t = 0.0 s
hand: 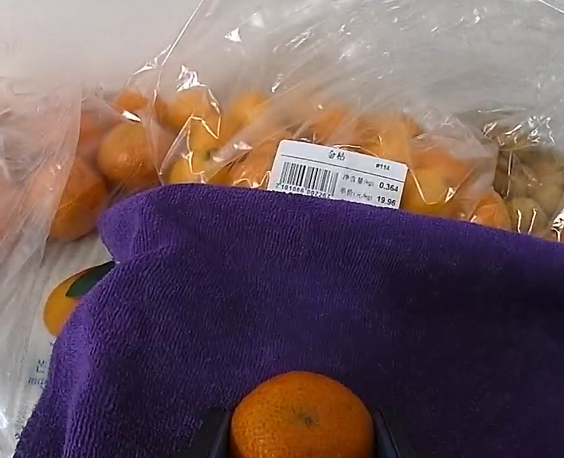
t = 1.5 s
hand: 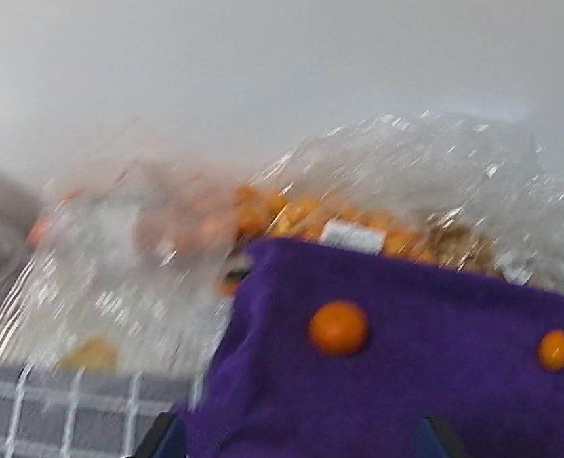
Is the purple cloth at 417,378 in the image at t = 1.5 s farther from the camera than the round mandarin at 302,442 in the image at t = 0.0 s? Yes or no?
Yes.
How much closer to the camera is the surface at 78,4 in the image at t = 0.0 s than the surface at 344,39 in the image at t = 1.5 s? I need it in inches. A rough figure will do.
7in.
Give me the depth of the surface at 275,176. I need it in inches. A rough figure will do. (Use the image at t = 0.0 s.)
7in.
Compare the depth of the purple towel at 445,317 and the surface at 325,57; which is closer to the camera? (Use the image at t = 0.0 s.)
The purple towel at 445,317.
